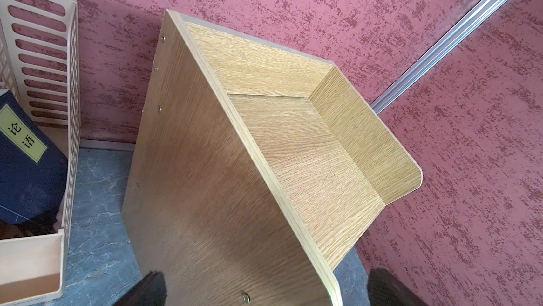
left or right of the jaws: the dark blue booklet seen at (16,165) left
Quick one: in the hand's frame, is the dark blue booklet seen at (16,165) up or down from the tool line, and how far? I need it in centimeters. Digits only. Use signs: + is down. 5.9
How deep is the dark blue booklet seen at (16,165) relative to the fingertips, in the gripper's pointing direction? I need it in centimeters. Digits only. 20.9
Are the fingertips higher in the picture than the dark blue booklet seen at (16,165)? no
